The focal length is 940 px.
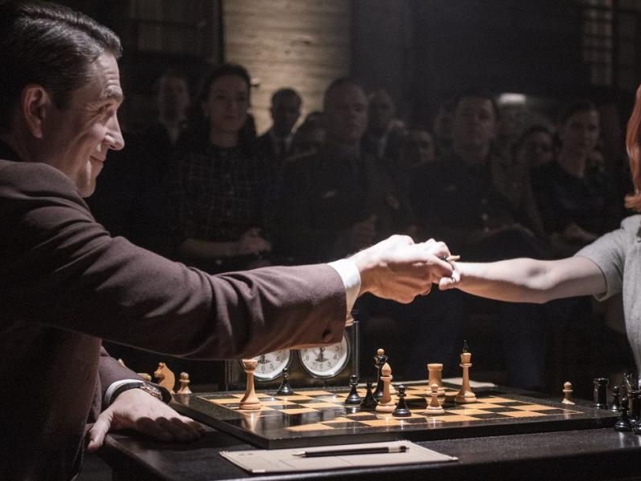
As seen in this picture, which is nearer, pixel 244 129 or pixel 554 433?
pixel 554 433

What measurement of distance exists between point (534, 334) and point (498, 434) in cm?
344

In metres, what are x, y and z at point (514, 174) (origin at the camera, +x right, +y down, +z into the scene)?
(1.18, -0.40, 5.66)

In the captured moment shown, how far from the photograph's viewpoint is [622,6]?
20.8ft

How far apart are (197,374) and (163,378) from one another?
80.2 inches

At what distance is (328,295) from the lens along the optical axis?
182 centimetres

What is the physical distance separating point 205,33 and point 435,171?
4.93ft

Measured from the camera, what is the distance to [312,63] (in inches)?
211

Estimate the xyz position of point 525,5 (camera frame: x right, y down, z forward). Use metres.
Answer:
(1.33, -1.53, 6.05)

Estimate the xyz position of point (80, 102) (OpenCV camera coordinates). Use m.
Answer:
(-0.46, -0.27, 1.85)

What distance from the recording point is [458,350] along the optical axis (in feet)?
16.9

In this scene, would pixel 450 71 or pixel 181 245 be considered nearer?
pixel 181 245

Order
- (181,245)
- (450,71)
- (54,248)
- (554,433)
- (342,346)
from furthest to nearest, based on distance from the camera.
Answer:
(450,71) > (181,245) > (342,346) > (554,433) > (54,248)

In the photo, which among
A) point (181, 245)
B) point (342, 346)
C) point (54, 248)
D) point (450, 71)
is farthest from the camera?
point (450, 71)

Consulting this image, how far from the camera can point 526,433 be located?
1968 millimetres

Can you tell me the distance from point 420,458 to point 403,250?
559 millimetres

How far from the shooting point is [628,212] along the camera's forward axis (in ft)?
19.3

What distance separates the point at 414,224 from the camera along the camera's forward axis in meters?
5.30

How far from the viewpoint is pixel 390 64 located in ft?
18.0

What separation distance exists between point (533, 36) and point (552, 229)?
4.34 feet

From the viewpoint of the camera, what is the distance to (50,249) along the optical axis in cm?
160

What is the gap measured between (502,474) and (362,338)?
10.5 ft
